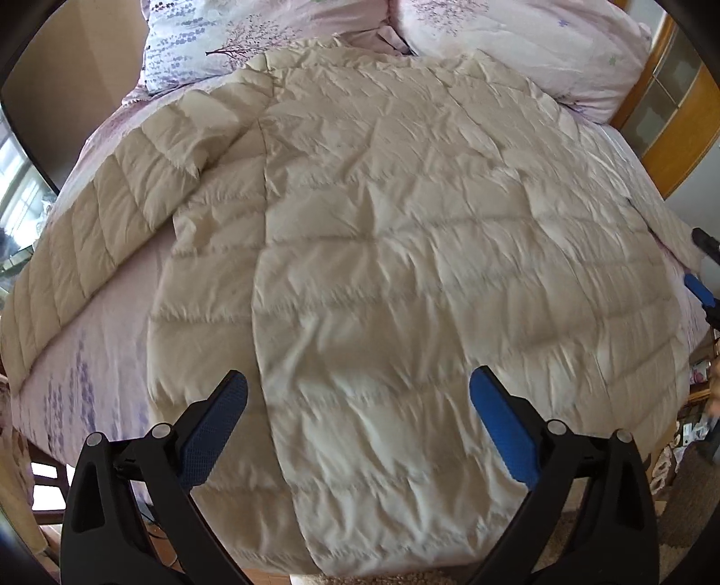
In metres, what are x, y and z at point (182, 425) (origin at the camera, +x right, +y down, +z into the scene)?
(-0.054, 0.040, 0.066)

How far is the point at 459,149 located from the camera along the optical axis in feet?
0.64

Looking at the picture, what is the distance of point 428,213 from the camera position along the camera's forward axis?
16.7cm

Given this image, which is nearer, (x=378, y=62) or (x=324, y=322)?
(x=324, y=322)

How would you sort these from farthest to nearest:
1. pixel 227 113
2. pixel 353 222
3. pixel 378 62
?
pixel 378 62 > pixel 227 113 > pixel 353 222

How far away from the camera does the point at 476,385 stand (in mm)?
100

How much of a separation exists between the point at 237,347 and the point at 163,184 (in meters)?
0.15

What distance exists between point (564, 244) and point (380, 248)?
133 millimetres

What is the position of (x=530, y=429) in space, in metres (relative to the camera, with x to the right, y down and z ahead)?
(0.051, 0.040, 0.063)

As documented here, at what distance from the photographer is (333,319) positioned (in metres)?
0.14

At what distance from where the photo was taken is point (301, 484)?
0.362 ft

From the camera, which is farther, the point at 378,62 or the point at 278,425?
the point at 378,62

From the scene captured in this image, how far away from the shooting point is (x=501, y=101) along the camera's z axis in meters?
0.25

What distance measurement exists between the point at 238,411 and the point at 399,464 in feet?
0.25

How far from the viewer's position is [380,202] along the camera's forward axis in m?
0.17

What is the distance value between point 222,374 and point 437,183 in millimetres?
178

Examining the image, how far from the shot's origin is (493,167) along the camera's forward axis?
0.614ft
